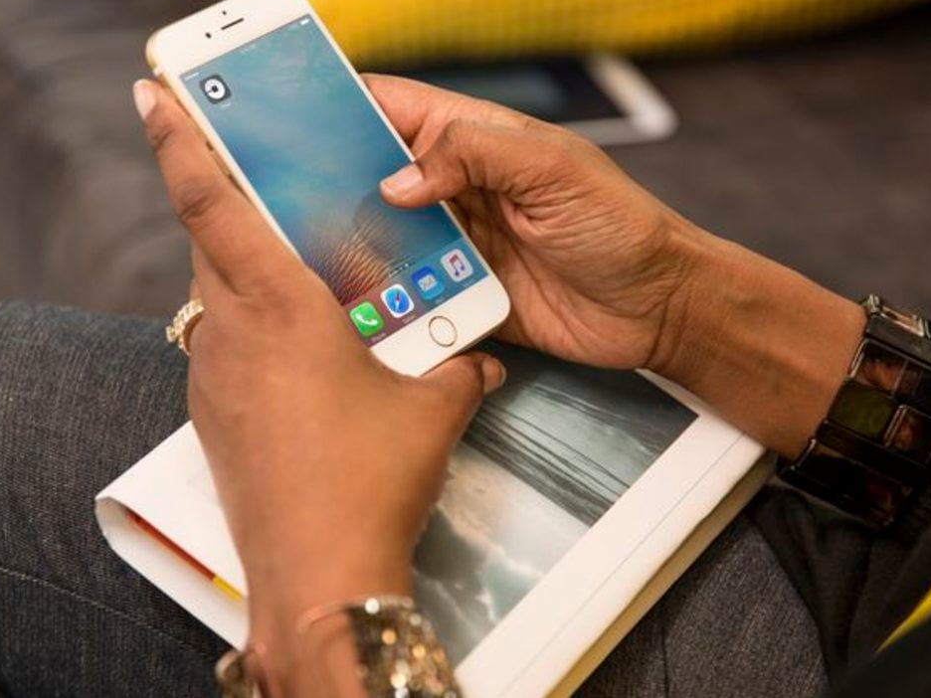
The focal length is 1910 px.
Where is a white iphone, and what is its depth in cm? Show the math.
Location: (329, 171)
Opposite edges: (205, 11), (460, 349)
Apparent size = √((460 - 205)² + (349 - 11)²) = 423 px
Real size ≈ 12.6 cm
Depth = focal length · real size / apparent size = 1910 · 12.6 / 423 = 56.9 cm
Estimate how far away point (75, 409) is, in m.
0.580
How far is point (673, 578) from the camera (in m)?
0.550
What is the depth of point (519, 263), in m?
0.588
